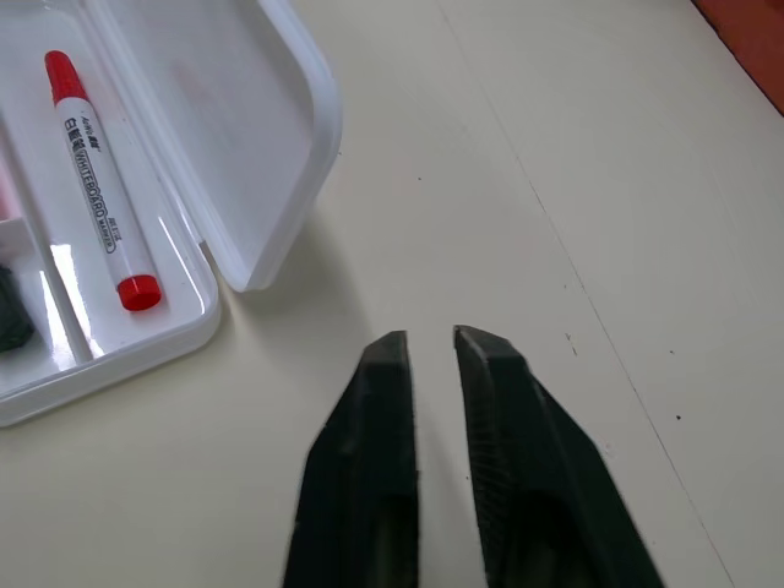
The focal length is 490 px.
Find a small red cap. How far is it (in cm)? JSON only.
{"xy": [140, 293], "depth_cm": 16.5}
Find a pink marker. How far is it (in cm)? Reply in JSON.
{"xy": [126, 254], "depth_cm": 17.1}
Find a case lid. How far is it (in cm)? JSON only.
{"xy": [246, 74], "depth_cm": 13.7}
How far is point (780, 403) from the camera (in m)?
0.245
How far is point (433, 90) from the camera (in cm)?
27.6
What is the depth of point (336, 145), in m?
0.115
